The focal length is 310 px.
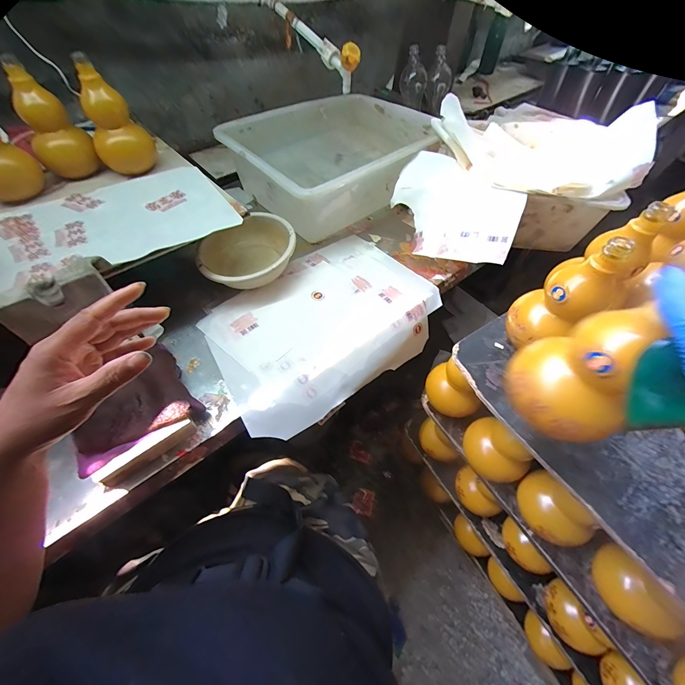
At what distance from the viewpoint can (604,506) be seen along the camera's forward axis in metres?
0.34

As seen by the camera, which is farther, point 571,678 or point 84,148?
point 571,678

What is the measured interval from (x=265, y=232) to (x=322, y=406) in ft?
1.31

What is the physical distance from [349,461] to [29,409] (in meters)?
0.91

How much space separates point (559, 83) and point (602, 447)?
1.23 metres

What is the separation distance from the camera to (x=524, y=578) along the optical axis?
60.2 centimetres

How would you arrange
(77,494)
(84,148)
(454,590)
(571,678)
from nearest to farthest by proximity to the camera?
(77,494) → (84,148) → (571,678) → (454,590)

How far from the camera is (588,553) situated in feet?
1.52

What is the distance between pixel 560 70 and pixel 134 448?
1.53m

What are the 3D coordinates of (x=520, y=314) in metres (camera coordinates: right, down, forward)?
(0.241, -0.038, 0.420)

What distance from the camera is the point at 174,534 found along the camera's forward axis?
1.533 feet

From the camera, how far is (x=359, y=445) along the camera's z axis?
105.4cm

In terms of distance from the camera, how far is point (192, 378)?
505 mm

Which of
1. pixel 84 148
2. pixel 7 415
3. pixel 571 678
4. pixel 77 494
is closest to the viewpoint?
pixel 7 415

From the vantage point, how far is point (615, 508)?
13.36 inches

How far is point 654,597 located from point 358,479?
70.3cm

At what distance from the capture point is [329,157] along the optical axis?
79.7 cm

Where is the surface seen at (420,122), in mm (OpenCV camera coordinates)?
(214, -603, 849)

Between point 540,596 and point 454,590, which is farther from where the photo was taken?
point 454,590

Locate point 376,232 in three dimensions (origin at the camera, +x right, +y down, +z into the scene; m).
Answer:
(0.083, -0.267, 0.751)

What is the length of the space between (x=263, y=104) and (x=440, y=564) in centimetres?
149.3

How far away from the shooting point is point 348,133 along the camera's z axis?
83.6cm

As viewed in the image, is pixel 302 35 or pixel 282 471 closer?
pixel 282 471
